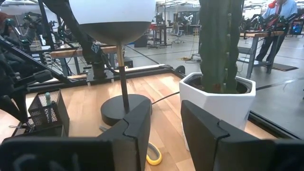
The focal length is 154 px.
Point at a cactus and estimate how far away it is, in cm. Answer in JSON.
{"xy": [223, 45], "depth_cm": 25.6}
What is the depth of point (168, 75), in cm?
81.0
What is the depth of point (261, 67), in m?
3.773
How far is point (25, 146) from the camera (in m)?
0.034
